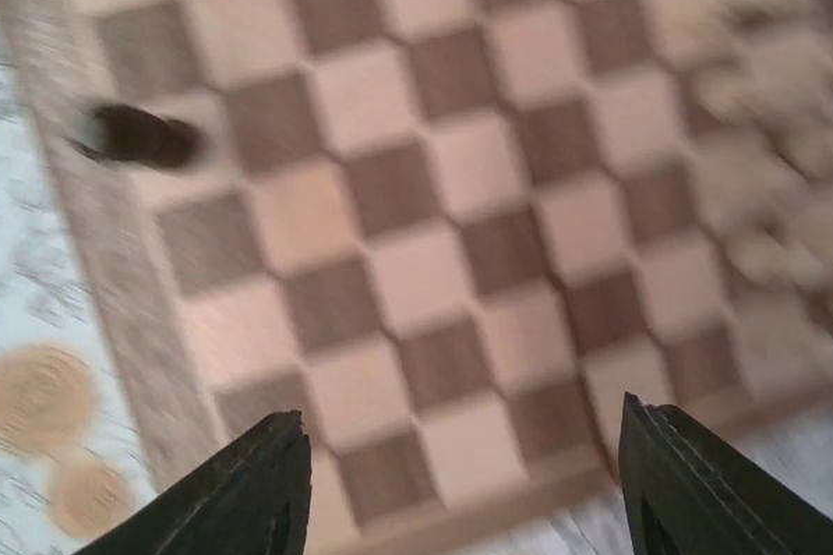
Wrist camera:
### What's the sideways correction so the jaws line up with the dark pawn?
8.3cm left.

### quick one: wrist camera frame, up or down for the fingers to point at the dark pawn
Up.

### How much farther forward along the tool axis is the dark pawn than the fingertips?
6.1cm.

